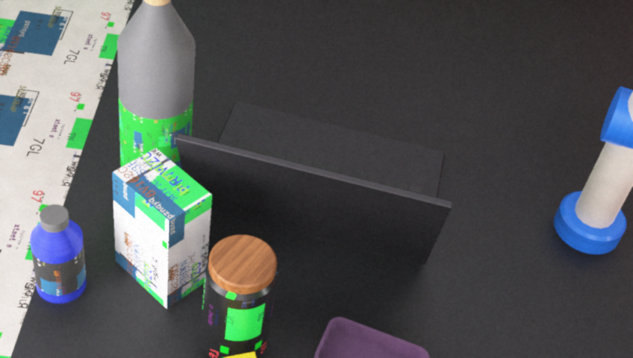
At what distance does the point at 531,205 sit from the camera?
1.288 m

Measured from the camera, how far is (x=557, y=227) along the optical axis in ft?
4.100

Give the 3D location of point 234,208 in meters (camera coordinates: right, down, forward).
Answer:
(-0.104, 0.037, 1.171)

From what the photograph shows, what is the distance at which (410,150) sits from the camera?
1.317 m

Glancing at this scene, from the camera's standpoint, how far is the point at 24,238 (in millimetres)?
1963

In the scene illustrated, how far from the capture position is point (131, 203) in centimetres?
102.2

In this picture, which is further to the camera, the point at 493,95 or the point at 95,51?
the point at 95,51

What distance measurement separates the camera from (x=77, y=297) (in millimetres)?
1084

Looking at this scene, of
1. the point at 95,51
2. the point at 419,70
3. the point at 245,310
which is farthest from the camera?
the point at 95,51

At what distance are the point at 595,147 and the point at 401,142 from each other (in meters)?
0.303

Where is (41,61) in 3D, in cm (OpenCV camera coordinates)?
(-69.8, -29.8, 236.1)

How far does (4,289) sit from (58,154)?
15.52 inches

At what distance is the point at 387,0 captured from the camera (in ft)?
5.216

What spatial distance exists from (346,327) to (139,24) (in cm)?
41.8

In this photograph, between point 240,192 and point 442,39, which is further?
point 442,39

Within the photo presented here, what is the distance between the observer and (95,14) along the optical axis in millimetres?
2523

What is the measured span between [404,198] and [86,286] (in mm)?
391
